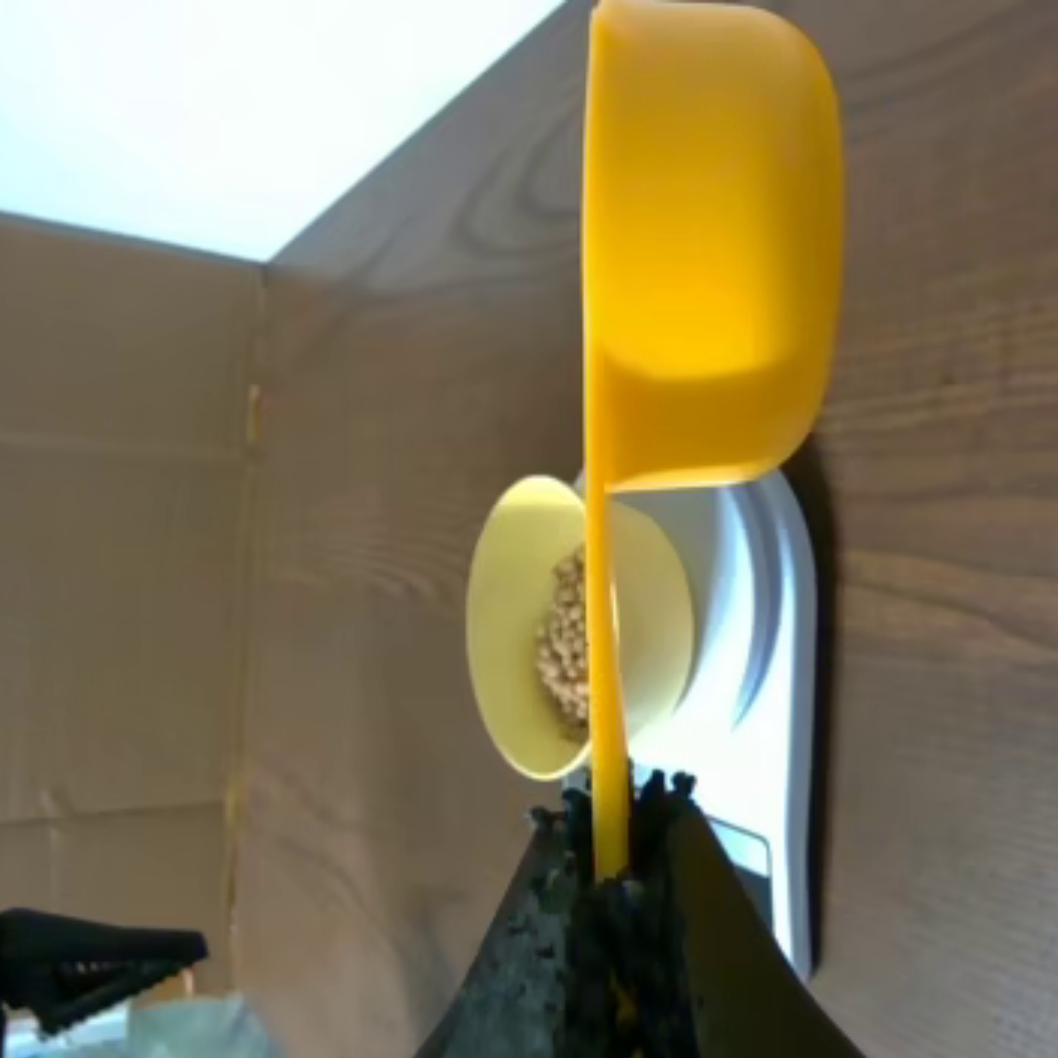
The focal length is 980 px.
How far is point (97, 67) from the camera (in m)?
0.683
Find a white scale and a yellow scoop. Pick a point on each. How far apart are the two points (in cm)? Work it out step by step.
White scale: pixel (734, 737), depth ≈ 37.6 cm
Yellow scoop: pixel (713, 169), depth ≈ 10.6 cm
Offset across the image ≈ 12.4 cm
Depth offset = 37.6 − 10.6 = 27.0 cm
Distance = √(offset across the image² + depth offset²) = √(12.4² + 27.0²) = 29.7 cm
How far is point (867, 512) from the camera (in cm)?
35.8
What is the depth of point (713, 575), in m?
0.369
